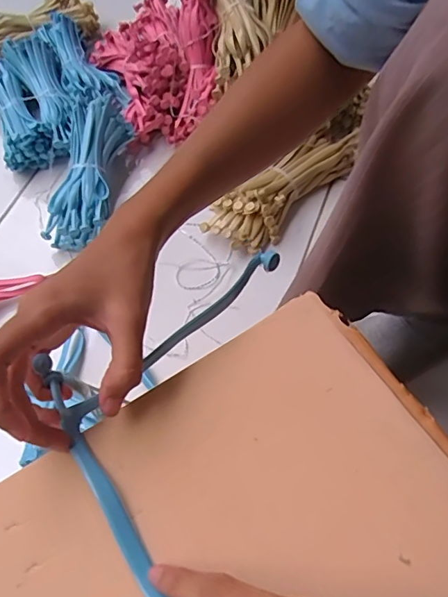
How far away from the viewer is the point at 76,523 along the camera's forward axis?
0.229m

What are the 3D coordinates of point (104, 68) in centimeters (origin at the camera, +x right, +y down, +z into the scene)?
(-18.7, -35.6, 72.8)

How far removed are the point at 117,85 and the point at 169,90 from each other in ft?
0.372

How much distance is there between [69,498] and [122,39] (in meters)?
0.700

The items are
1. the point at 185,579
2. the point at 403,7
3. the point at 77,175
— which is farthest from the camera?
the point at 77,175

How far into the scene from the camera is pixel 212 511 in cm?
23.8

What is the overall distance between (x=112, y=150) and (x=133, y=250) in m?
0.415

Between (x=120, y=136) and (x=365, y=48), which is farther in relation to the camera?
(x=120, y=136)

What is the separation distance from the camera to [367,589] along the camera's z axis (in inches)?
8.75

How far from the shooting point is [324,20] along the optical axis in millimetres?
299

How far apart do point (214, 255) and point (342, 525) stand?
395 mm

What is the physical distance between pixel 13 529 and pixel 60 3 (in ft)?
2.693

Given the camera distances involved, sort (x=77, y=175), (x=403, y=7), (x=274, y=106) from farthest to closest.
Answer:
1. (x=77, y=175)
2. (x=274, y=106)
3. (x=403, y=7)

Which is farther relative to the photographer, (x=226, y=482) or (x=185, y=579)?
(x=226, y=482)

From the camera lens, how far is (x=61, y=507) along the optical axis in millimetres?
232

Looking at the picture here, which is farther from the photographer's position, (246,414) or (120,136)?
(120,136)

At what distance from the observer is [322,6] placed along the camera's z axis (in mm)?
295

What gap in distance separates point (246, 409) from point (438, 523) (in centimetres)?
10.5

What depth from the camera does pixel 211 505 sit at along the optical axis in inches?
9.44

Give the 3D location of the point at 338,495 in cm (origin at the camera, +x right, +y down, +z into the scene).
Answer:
(5.7, 10.0, 24.5)

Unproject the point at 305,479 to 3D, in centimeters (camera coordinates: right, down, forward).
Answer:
(4.1, 9.4, 24.9)

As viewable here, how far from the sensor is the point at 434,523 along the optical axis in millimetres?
240

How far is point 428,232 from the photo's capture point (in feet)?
0.942
